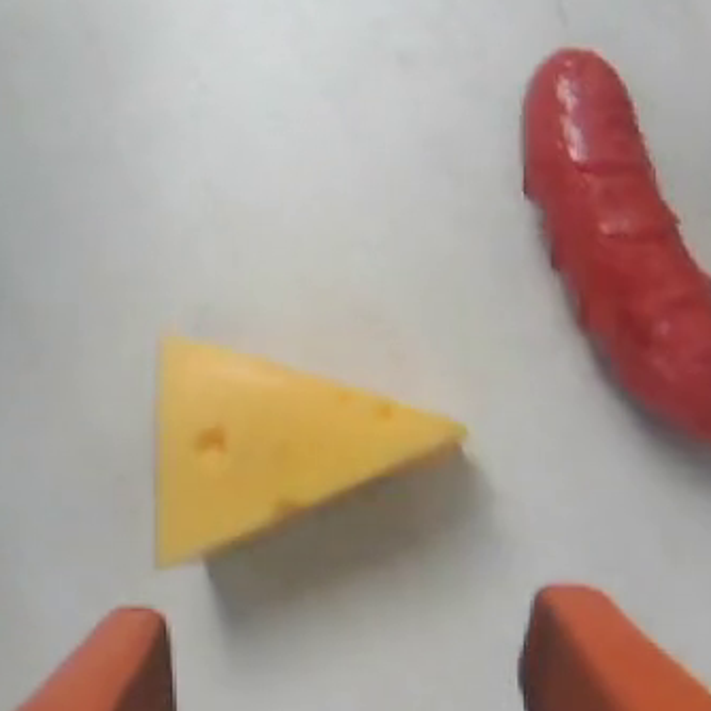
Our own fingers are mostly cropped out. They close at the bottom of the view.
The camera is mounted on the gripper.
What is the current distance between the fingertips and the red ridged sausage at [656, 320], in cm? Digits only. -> 13.6
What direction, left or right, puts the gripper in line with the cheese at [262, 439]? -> left
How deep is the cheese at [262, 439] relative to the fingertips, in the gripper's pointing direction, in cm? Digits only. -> 10.4
